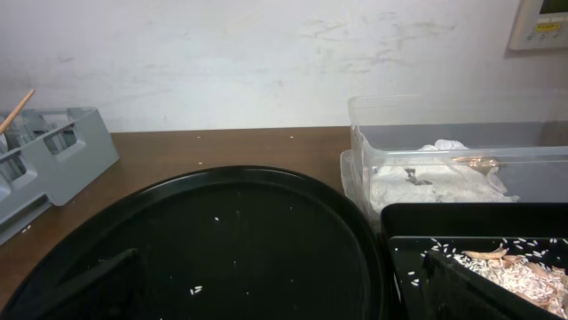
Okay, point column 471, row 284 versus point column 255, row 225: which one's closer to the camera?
point column 471, row 284
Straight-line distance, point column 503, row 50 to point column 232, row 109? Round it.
53cm
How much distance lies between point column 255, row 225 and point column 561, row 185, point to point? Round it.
33cm
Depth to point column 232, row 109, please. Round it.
63cm
